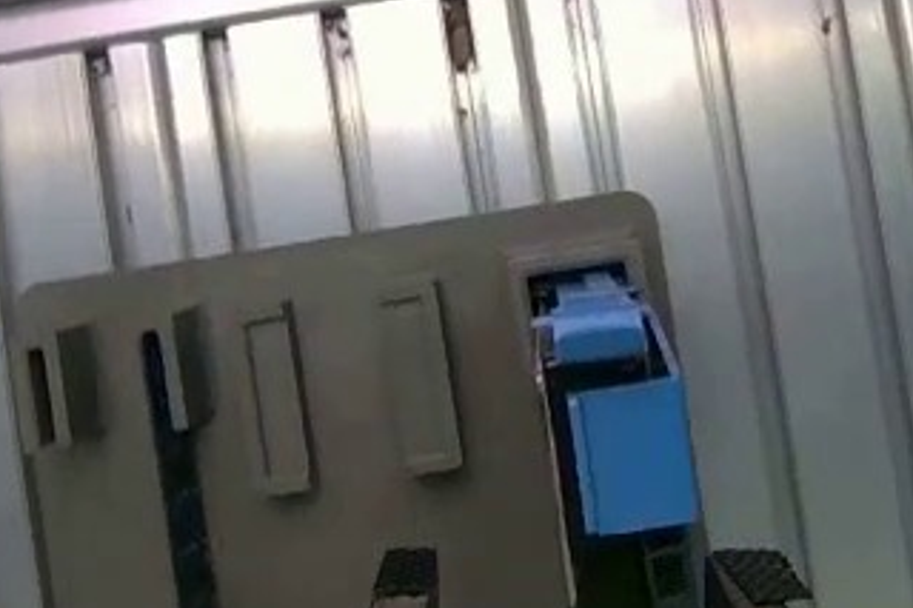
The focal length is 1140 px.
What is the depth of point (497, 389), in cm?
35.3
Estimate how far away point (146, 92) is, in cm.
37.1
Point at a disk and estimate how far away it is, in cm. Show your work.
Location: (620, 418)
Edges: (623, 387), (643, 534)
Size in the image = √((643 − 623)² + (534 − 387)²) = 148 px
Physical size ≈ 2.7 cm
Depth = focal length × physical size / size in the image = 1140 × 2.7 / 148 = 20.8 cm
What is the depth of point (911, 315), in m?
0.360
